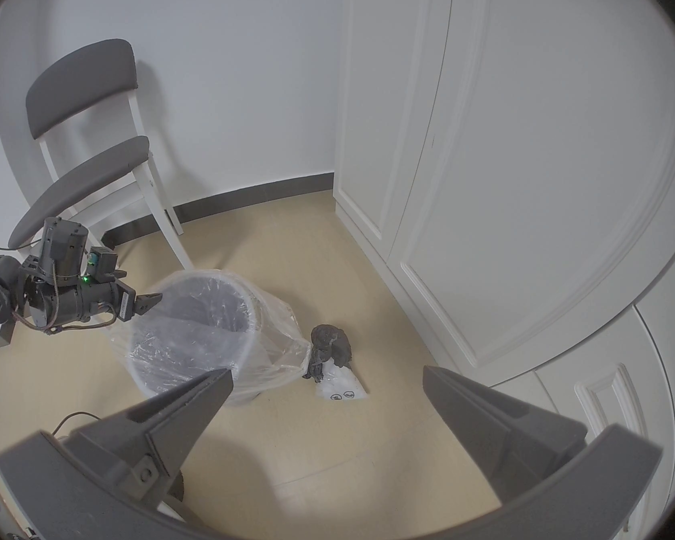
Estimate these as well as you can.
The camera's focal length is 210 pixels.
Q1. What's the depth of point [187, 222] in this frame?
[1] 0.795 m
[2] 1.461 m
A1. [1]

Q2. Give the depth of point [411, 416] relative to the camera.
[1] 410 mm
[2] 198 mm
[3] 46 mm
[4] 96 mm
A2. [1]

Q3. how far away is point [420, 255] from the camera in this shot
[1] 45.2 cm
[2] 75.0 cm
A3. [1]

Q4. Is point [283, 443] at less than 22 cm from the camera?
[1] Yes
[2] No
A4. [2]

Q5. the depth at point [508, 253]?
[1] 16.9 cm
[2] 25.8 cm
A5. [2]

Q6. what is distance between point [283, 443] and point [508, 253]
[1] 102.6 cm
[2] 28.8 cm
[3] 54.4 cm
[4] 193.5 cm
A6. [3]

